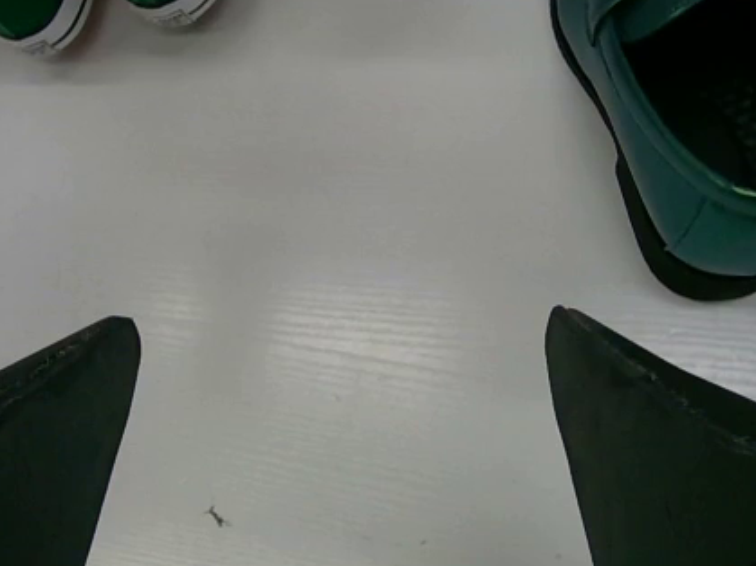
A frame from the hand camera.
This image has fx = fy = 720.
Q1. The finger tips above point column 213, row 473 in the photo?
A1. Yes.

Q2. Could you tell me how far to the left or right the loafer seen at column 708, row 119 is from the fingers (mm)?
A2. Right: 179 mm.

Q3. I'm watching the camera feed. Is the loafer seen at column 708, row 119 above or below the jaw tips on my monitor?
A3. Above.

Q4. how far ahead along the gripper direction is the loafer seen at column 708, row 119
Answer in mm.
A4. About 193 mm.

